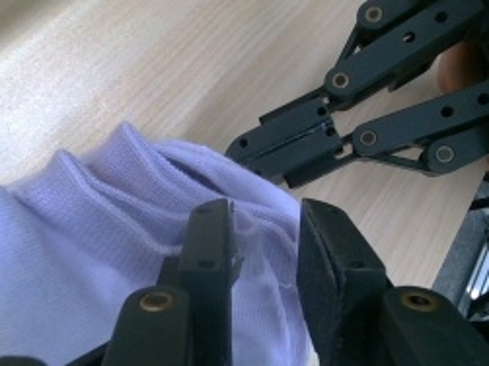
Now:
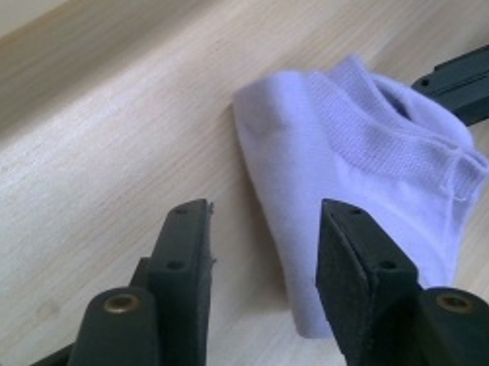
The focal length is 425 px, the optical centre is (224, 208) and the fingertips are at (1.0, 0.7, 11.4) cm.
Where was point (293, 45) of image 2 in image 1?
[92, 98]
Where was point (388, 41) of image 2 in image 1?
[216, 82]
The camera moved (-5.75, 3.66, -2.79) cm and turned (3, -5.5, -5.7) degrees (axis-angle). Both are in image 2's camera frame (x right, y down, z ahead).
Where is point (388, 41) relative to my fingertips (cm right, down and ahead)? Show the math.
Same point in image 1: (216, 82)
Lens distortion: small
Without the rotation = (216, 82) rotated by (-3, 5.5, 5.7) degrees = (268, 107)
Parallax in x = 268 - 388 = -120 px
Pixels from centre = 268 - 224 = 44 px
Depth = (focal length · move right - pixels from centre · move ahead) / parallax = (425 · (-5.75) - 44 · (-2.79)) / (-120) = (-2443.75 - (-122.76)) / (-120) = -2320.99 / (-120) = 19.3 cm
Right of the camera = (x - centre x) · depth / focal length = (388 - 224) · 19.3 / 425 = 7.4 cm
Down from the camera = (y - centre y) · depth / focal length = (41 - 208) · 19.3 / 425 = -7.6 cm
Offset = (right, down, depth) - fingertips = (7.4, -7.6, 19.3) - (1.0, 0.7, 11.4) = (6.4, -8.3, 7.9) cm
Between the fingers? no
